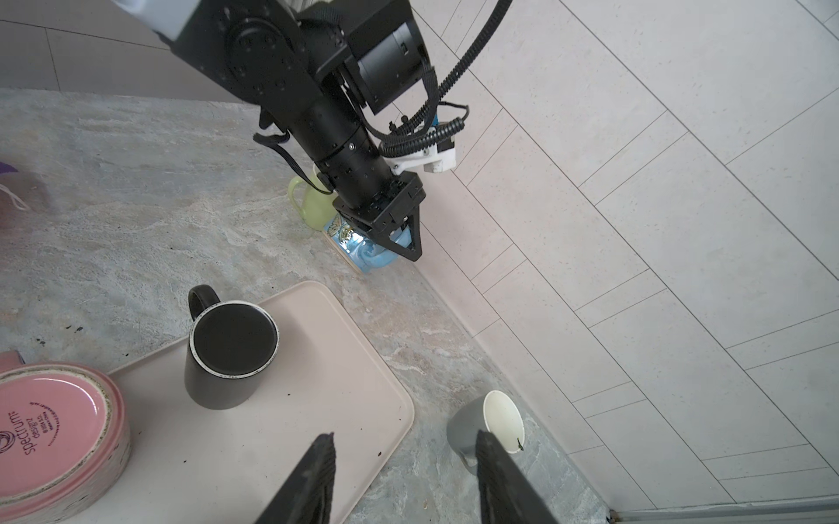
Would you say the gripper sits to the left of the pink mug at column 65, row 435? (Y/N) Answer: N.
If the gripper wants to line up with the handle at column 202, row 299, which way should it move laterally? Answer: Left.
to bring the pink mug at column 65, row 435 to the handle at column 202, row 299, closer to camera or farther from camera? Answer: Farther.
